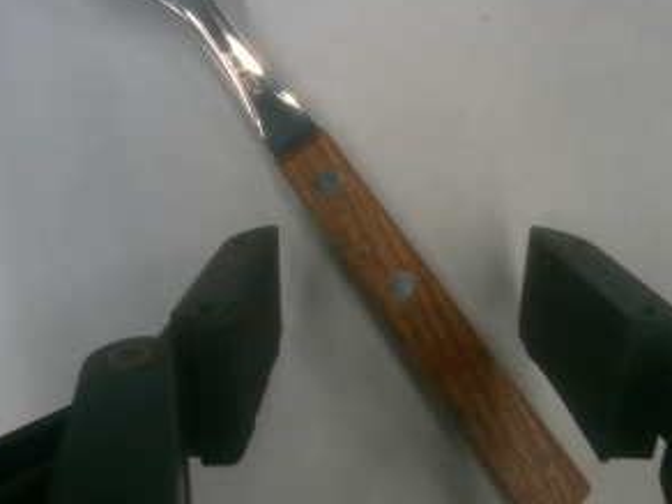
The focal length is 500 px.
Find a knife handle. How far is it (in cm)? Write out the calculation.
Pixel: (523, 456)
Edges: (405, 347), (457, 309)
Size in the image = sqrt((457 - 405)^2 + (347 - 309)^2) = 64 px
Actual size ≈ 1.4 cm
Depth = focal length * actual size / size in the image = 500 * 1.4 / 64 = 10.9 cm
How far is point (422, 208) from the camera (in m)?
0.116
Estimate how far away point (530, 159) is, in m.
0.117
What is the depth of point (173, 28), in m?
0.117
